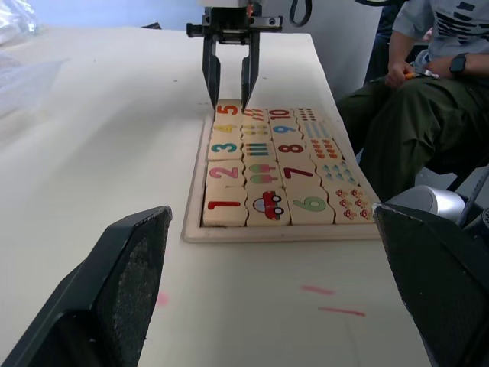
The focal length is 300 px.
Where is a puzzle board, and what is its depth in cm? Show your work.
Pixel: (273, 180)
Opposite edges: (195, 170), (360, 170)
Apparent size = 360 - 195 = 165 px
True size ≈ 13.0 cm
Depth = focal length * true size / apparent size = 300 * 13.0 / 165 = 23.6 cm
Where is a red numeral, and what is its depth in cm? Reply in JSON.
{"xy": [287, 171], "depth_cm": 23.0}
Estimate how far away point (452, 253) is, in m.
0.07
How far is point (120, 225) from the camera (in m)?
0.07
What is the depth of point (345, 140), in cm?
28.2
